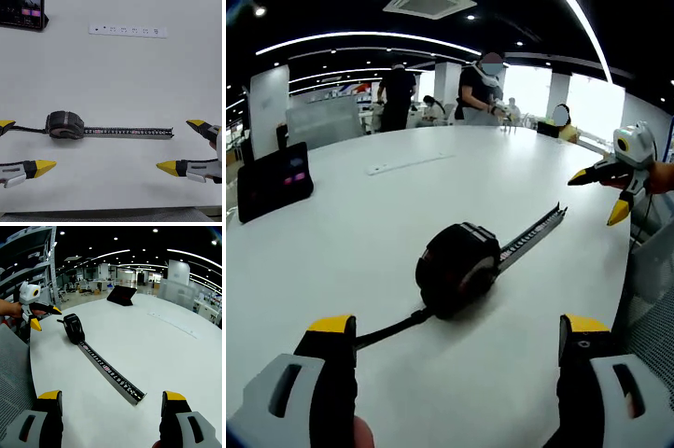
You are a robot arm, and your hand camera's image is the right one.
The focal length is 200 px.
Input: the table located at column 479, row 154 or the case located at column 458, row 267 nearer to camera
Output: The case
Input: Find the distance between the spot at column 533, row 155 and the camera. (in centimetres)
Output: 80.2 cm
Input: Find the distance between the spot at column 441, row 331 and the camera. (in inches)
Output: 7.0 in
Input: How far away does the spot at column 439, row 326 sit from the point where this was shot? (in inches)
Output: 7.2 in
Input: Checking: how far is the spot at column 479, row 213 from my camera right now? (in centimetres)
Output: 36.2 cm
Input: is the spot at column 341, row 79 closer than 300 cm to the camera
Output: No
